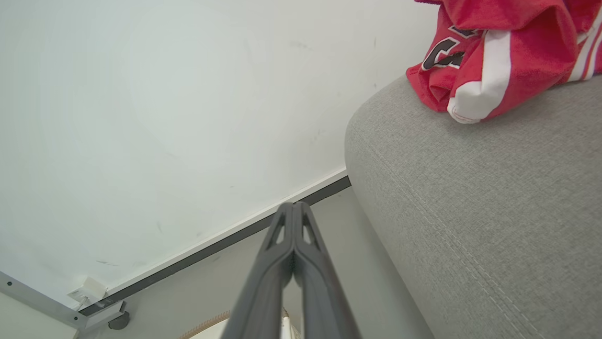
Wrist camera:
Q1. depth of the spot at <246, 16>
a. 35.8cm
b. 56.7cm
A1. b

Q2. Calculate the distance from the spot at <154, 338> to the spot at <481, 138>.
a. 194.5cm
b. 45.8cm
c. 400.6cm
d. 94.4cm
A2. d

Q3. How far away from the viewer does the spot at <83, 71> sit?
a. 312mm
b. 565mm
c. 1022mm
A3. b

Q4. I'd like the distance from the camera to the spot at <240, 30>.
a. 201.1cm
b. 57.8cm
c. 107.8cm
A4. b

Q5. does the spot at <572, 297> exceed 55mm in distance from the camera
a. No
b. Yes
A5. b

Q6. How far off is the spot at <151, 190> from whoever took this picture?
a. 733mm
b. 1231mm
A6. a

